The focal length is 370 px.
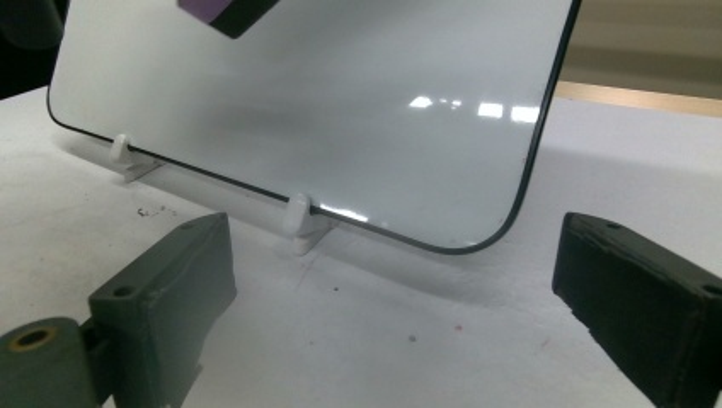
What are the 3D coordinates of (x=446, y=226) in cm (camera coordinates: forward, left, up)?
(17.0, -4.0, -1.1)

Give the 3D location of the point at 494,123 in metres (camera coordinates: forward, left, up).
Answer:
(0.165, -0.060, 0.036)

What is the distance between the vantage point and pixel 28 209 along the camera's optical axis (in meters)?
0.26

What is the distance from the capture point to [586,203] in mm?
230

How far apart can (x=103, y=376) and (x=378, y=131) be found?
15.1cm

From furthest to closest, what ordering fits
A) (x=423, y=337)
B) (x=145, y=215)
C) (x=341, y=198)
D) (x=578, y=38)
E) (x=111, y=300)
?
(x=578, y=38), (x=145, y=215), (x=341, y=198), (x=423, y=337), (x=111, y=300)

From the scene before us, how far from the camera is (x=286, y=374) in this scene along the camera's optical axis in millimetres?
156

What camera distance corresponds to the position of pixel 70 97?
0.31 metres

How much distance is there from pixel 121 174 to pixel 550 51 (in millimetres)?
306

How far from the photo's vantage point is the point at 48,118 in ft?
1.30

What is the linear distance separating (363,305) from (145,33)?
25.3 cm

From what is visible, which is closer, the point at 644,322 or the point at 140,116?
the point at 644,322

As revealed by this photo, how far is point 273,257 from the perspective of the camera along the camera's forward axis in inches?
8.30

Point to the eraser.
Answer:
[230,14]

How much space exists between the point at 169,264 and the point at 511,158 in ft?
0.46

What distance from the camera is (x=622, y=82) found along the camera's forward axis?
1.26m

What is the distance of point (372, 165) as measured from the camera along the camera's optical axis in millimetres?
187

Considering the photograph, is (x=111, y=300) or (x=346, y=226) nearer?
(x=111, y=300)
